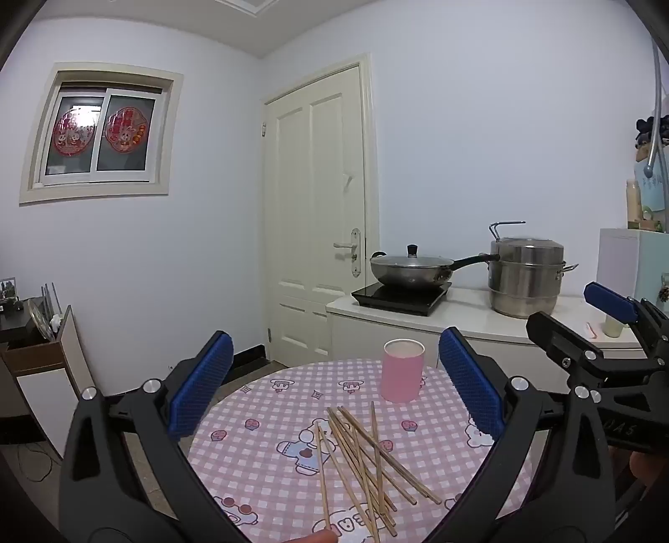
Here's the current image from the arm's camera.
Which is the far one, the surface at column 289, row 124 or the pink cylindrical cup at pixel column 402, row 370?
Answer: the surface at column 289, row 124
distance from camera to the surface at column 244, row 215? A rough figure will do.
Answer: roughly 1.8m
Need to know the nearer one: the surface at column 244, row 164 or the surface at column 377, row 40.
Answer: the surface at column 377, row 40
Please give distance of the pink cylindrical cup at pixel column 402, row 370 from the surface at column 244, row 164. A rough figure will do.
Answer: roughly 1.7m
